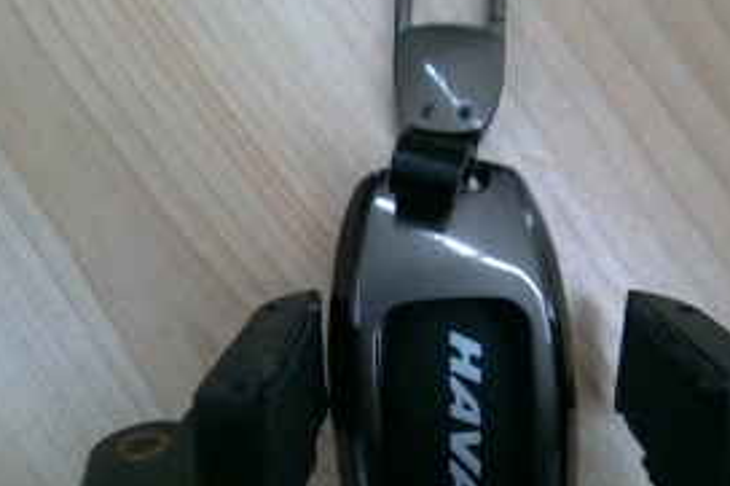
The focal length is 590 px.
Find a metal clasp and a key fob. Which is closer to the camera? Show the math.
Metal clasp: pixel (446, 55), depth: about 10.7 cm
Key fob: pixel (449, 347), depth: about 8.3 cm
Depths: 8.3 < 10.7
Closer to the camera: key fob
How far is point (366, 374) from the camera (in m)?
0.082
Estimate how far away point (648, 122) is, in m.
0.117
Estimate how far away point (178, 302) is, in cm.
11.3
